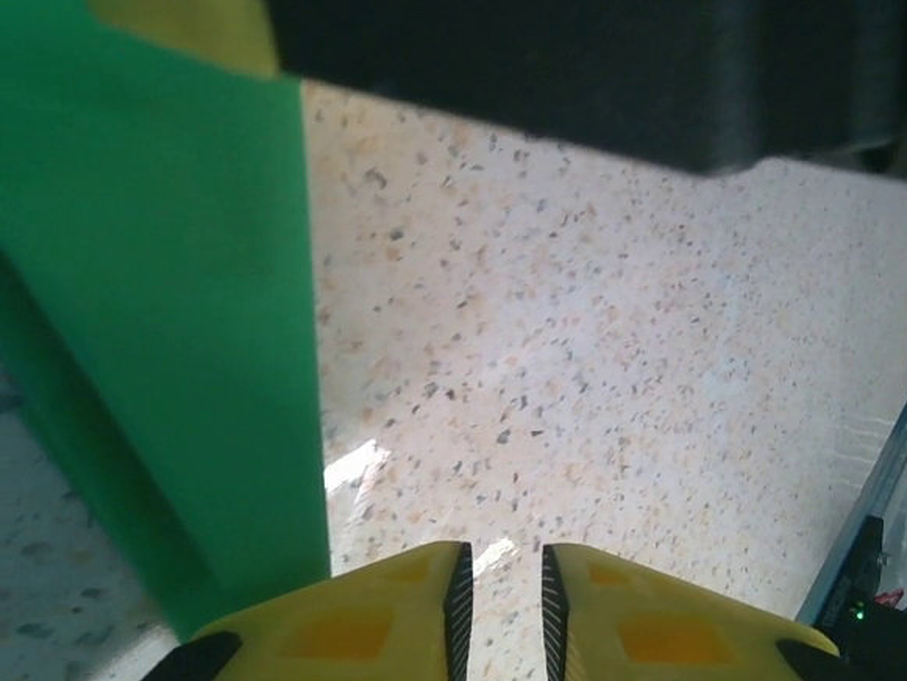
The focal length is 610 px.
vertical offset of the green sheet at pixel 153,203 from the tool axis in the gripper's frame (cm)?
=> Up by 5.3 cm.
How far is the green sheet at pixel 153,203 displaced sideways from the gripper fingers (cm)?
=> Left by 4.8 cm.
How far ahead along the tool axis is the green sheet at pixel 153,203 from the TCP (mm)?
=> 12 mm.
